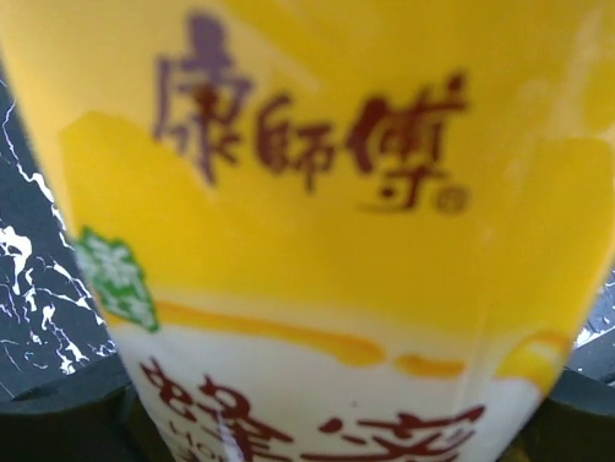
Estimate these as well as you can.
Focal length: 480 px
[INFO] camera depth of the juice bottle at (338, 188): 1.8 inches.
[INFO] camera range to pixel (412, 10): 1.6 inches.
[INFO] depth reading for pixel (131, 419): 2.9 inches.
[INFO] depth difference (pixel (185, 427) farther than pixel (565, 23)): 1.2 inches.
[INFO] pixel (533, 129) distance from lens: 1.7 inches.
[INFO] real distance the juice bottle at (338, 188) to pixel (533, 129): 0.7 inches.
